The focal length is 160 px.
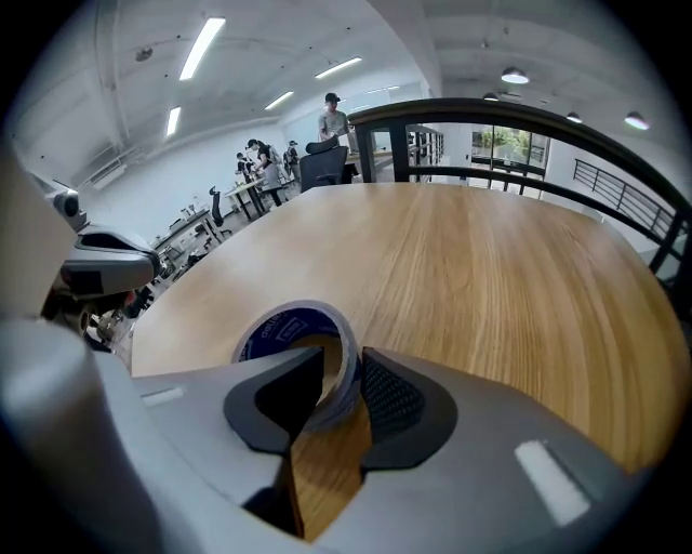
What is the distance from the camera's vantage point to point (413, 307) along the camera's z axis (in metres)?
0.157

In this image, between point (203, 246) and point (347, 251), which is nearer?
point (347, 251)

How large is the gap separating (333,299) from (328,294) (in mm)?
10

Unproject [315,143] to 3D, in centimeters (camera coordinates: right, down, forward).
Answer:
(-28.7, -127.0, 134.1)

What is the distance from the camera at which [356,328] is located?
0.509 ft

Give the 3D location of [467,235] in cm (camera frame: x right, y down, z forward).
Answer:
(19.6, -6.0, 22.1)

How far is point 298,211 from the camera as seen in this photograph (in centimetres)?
45.4

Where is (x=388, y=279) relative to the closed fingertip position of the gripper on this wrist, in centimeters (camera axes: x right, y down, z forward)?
(6.0, -4.5, 8.6)

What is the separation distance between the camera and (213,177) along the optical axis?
4.058 m

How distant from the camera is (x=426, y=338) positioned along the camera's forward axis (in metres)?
0.131

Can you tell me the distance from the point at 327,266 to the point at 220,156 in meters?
6.751

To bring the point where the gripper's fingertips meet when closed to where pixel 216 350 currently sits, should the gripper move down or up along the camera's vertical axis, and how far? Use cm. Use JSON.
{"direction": "down", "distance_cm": 4.7}

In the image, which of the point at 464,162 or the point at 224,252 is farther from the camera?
the point at 464,162

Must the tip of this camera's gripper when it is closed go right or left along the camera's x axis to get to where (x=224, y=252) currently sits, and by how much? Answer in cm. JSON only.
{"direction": "left", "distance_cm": 30.8}

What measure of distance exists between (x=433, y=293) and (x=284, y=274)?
0.684ft

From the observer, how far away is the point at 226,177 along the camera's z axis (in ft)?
14.449

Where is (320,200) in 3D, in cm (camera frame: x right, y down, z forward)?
(-7.5, -22.9, 48.7)

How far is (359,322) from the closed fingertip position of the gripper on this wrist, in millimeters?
57

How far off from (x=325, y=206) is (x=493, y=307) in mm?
431

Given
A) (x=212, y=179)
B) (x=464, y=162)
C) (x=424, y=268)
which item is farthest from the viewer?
(x=464, y=162)

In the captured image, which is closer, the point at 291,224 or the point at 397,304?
the point at 397,304

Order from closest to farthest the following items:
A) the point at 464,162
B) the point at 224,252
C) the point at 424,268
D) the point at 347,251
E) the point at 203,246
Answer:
the point at 424,268
the point at 347,251
the point at 224,252
the point at 203,246
the point at 464,162

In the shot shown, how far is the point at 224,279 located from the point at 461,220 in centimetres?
46.6

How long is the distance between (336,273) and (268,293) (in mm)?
104

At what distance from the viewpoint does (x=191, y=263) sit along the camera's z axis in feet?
7.323

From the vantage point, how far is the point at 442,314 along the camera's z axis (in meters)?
0.143

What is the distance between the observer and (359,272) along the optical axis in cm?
21.4
